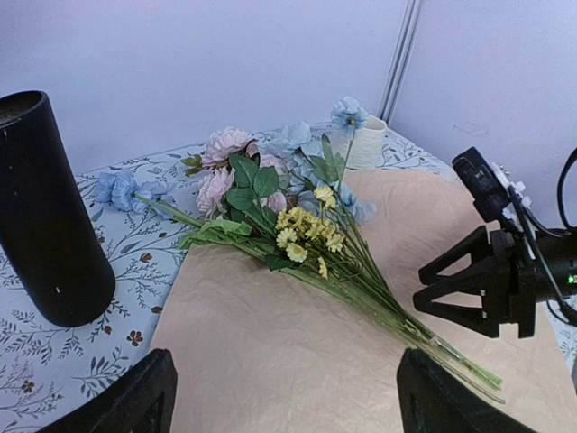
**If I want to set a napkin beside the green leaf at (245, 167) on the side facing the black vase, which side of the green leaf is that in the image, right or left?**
left

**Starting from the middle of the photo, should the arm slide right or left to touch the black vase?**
left

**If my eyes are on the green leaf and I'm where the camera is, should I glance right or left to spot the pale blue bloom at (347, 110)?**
right

